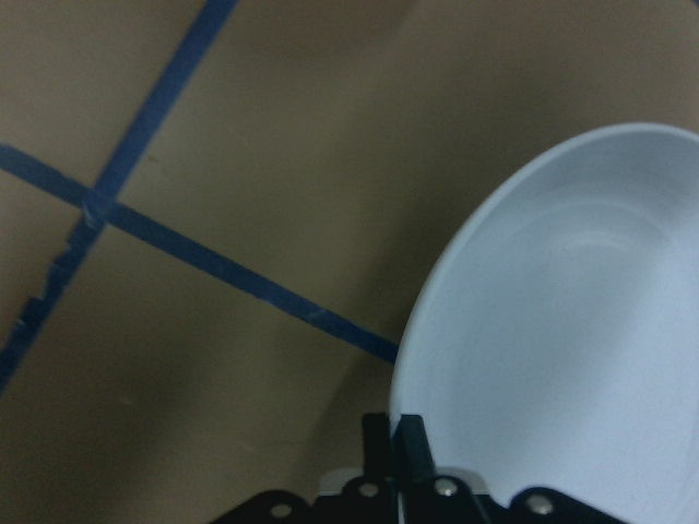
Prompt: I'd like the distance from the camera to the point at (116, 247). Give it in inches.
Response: approximately 7.1 in

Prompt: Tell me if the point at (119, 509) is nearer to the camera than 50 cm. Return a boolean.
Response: true

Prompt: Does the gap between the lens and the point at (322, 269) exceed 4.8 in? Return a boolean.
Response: true

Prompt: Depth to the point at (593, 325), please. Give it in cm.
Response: approximately 21.8 cm

